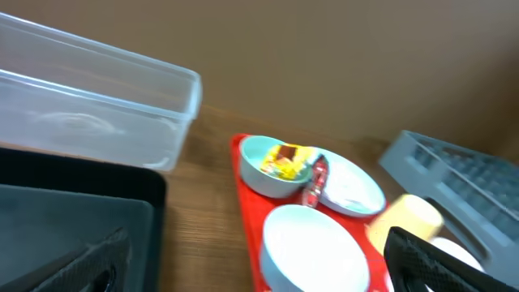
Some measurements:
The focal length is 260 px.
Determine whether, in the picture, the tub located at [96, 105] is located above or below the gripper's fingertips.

above

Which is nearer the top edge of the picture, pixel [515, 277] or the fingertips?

the fingertips

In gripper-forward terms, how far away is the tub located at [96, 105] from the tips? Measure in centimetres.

21.1 cm

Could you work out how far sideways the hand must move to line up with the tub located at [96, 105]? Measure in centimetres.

18.2 cm to the left

